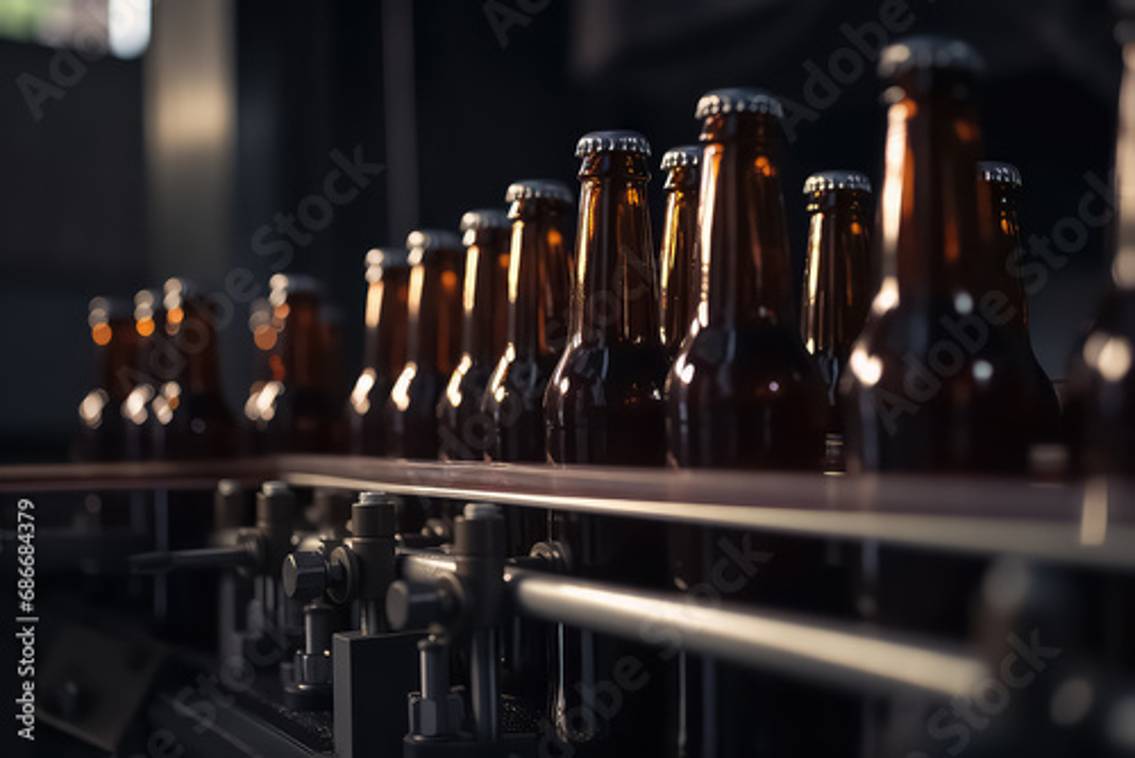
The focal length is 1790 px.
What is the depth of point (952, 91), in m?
0.54
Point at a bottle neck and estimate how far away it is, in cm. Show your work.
Pixel: (931, 203)
Endpoints: (929, 302), (934, 94)
Apparent span = √((934 - 929)² + (302 - 94)²) = 208 px
Physical span ≈ 6.4 cm
Depth = focal length × physical span / apparent span = 1790 × 6.4 / 208 = 55.1 cm
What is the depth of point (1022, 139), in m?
0.77
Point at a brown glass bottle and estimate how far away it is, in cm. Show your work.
Pixel: (936, 291)
Endpoints: (927, 37), (940, 468)
Apparent span = √((940 - 927)² + (468 - 37)²) = 431 px
Physical span ≈ 13.0 cm
Depth = focal length × physical span / apparent span = 1790 × 13.0 / 431 = 54.0 cm
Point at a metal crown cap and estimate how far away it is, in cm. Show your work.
Pixel: (929, 55)
Endpoints: (879, 57), (979, 55)
Apparent span = √((979 - 879)² + (57 - 55)²) = 100 px
Physical span ≈ 3.0 cm
Depth = focal length × physical span / apparent span = 1790 × 3.0 / 100 = 53.7 cm
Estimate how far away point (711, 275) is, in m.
0.62
